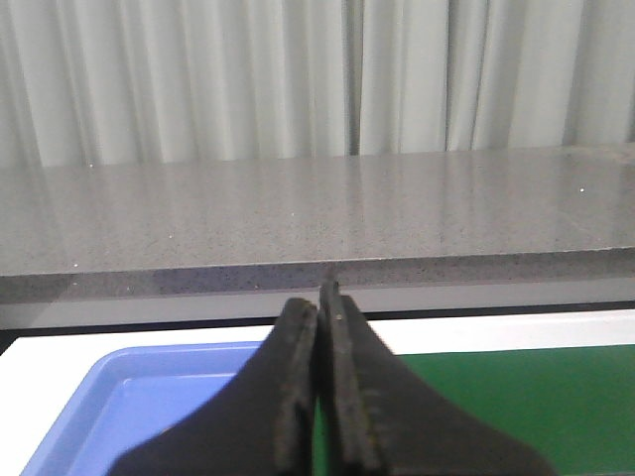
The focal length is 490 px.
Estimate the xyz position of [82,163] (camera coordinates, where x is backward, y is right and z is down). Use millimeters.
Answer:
(-1259, -605, -136)

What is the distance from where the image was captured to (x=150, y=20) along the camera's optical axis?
1.115m

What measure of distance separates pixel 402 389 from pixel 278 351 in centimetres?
2.5

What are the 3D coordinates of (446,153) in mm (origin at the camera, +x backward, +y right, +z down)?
(-1227, 324, -158)

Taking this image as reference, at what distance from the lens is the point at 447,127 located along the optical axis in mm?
1253

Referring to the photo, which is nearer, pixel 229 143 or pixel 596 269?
pixel 596 269

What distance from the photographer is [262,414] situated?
2.78 inches

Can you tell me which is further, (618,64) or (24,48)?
(618,64)

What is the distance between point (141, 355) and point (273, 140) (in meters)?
0.762

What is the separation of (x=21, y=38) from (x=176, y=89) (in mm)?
348

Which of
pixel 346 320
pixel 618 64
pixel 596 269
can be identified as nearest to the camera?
pixel 346 320

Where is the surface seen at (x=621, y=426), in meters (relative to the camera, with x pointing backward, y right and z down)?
(-0.381, 0.236, 0.164)

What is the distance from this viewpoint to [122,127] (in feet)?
4.006

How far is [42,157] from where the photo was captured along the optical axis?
1202 mm

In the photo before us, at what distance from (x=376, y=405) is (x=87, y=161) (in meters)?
1.342

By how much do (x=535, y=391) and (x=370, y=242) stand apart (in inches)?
12.41

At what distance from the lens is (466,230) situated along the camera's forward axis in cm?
72.3

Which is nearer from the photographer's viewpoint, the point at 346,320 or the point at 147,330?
the point at 346,320

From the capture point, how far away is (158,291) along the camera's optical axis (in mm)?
652

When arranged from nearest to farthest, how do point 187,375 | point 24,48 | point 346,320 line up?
point 346,320, point 187,375, point 24,48

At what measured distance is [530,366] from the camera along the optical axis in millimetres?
459

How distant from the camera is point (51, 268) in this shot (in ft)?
2.140

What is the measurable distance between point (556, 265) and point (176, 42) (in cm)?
95.6
